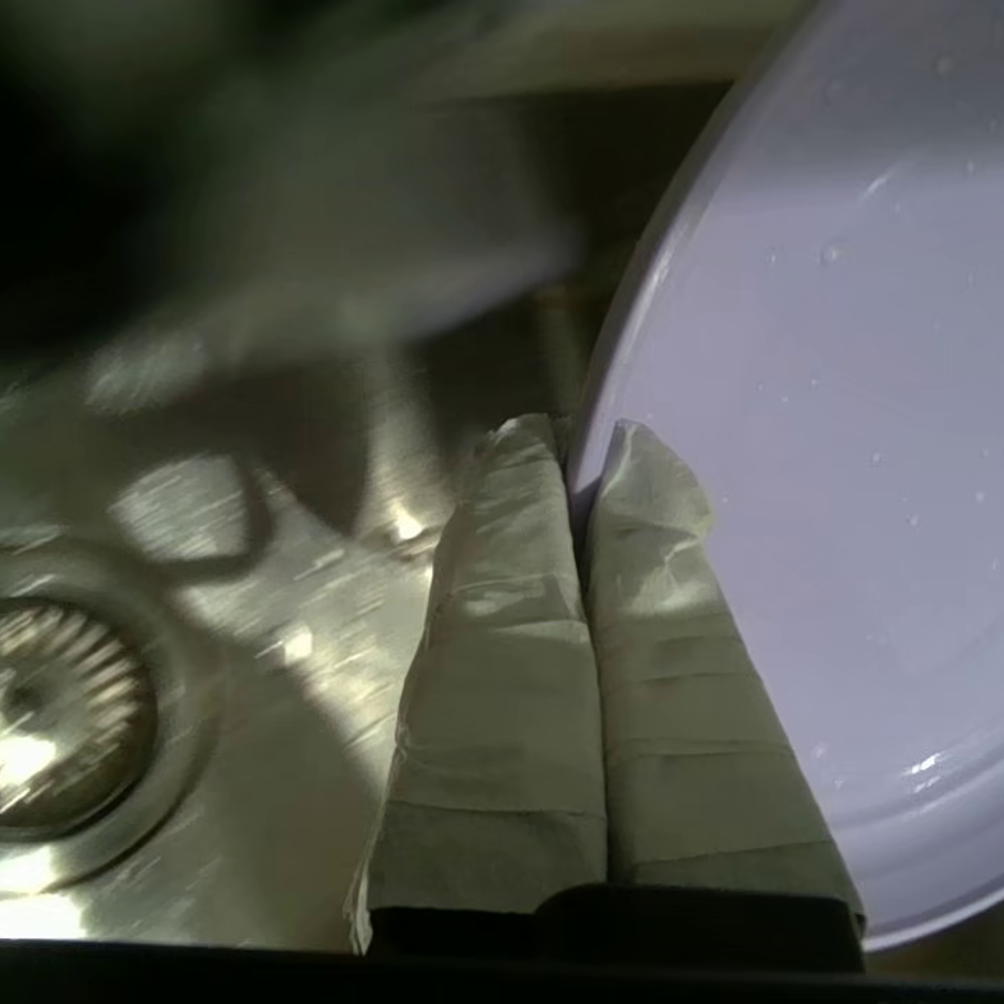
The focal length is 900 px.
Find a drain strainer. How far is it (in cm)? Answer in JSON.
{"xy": [25, 723], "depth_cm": 29.5}
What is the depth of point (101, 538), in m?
0.31
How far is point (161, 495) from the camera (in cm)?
31.5
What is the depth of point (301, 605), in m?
0.34
